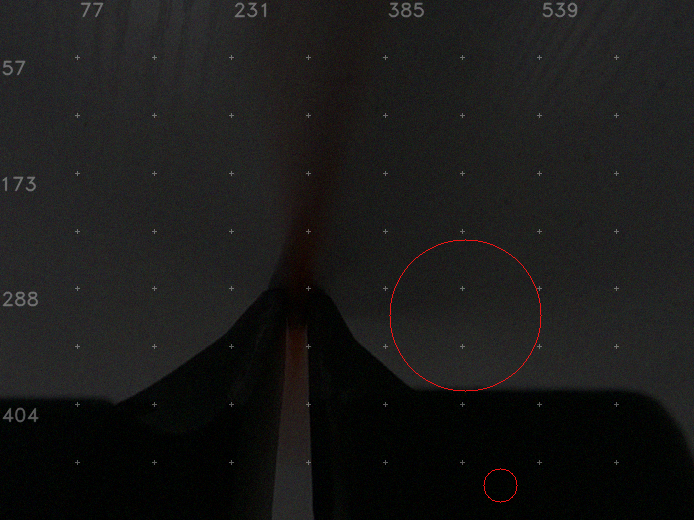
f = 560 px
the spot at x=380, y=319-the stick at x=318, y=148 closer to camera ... the stick at x=318, y=148
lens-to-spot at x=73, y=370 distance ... 18cm
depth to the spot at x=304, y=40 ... 9cm
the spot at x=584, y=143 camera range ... 11cm
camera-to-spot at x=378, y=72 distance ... 10cm
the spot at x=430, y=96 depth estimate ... 10cm
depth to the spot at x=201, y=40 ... 10cm
